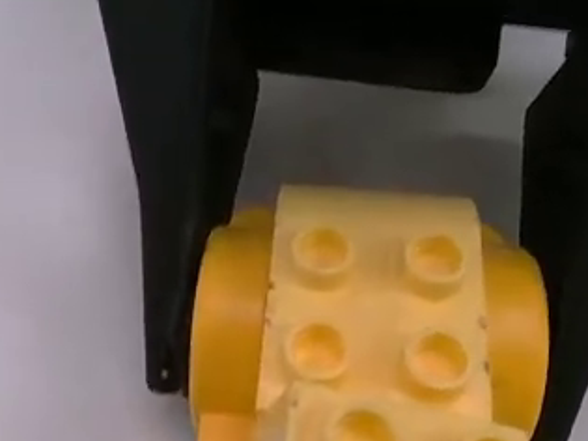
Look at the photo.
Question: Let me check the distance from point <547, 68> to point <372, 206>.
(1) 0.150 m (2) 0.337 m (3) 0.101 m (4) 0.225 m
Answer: 3

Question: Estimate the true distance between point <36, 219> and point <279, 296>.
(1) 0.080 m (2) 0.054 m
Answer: 1

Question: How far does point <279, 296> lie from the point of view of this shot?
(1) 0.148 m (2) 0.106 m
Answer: 2

